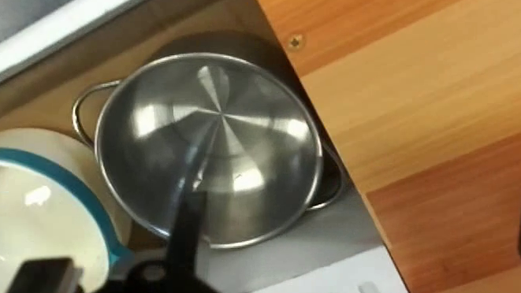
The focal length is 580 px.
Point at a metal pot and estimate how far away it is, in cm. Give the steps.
Location: (208, 128)
Edges: (157, 51), (262, 240)
Apparent span = √((262 - 157)² + (240 - 51)²) = 216 px
Physical span ≈ 12.0 cm
Depth = focal length × physical span / apparent span = 580 × 12.0 / 216 = 32.2 cm
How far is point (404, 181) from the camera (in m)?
0.254
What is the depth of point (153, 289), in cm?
10.8
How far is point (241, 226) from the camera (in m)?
0.334
